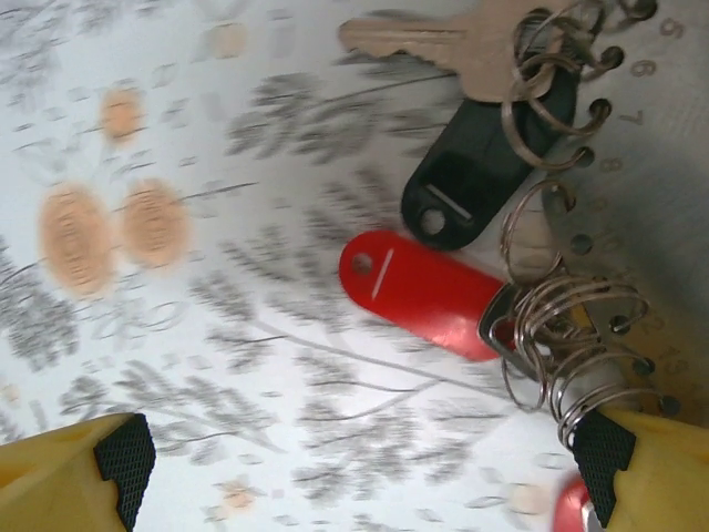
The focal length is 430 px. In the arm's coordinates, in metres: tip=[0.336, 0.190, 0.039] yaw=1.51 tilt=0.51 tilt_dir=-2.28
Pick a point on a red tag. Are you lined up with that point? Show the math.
Red tag: at (421, 294)
Spot straight below the gripper: (403, 382)
Gap right in the image ≈ 0.006 m
Gap up in the image ≈ 0.025 m
Image right, in the arm's axes = (cos(yaw), sin(yaw)) = (cos(1.51), sin(1.51)) = (0.061, 0.998)
Image up, in the arm's axes = (-sin(yaw), cos(yaw)) = (-0.998, 0.061)
Move = gap right × image right + gap up × image up = 0.006 × (0.061, 0.998) + 0.025 × (-0.998, 0.061) = (-0.025, 0.008) m
Target = tip + move = (0.336, 0.190) + (-0.025, 0.008) = (0.311, 0.198) m
Distance to move = √((-0.025)² + 0.008²) = 0.026 m
Lined up (within 0.02 m)? 0.026 ≥ 0.02, so no
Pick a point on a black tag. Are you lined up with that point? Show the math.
Black tag: at (476, 178)
Spot straight below the gripper: (403, 382)
Gap right in the image ≈ 0.020 m
Gap up in the image ≈ 0.053 m
Image right, in the arm's axes = (cos(yaw), sin(yaw)) = (cos(1.51), sin(1.51)) = (0.061, 0.998)
Image up, in the arm's axes = (-sin(yaw), cos(yaw)) = (-0.998, 0.061)
Move = gap right × image right + gap up × image up = 0.020 × (0.061, 0.998) + 0.053 × (-0.998, 0.061) = (-0.052, 0.023) m
Target = tip + move = (0.336, 0.190) + (-0.052, 0.023) = (0.284, 0.213) m
Distance to move = √((-0.052)² + 0.023²) = 0.057 m
Lined up (within 0.02 m)? 0.057 ≥ 0.02, so no
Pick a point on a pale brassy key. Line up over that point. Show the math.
Pale brassy key: at (443, 44)
Spot straight below the gripper: (403, 382)
Gap right in the image ≈ 0.012 m
Gap up in the image ≈ 0.085 m
Image right, in the arm's axes = (cos(yaw), sin(yaw)) = (cos(1.51), sin(1.51)) = (0.061, 0.998)
Image up, in the arm's axes = (-sin(yaw), cos(yaw)) = (-0.998, 0.061)
Move = gap right × image right + gap up × image up = 0.012 × (0.061, 0.998) + 0.085 × (-0.998, 0.061) = (-0.084, 0.017) m
Target = tip + move = (0.336, 0.190) + (-0.084, 0.017) = (0.252, 0.207) m
Distance to move = √((-0.084)² + 0.017²) = 0.086 m
Lined up before moving (within 0.02 m)? 0.086 ≥ 0.02, so no
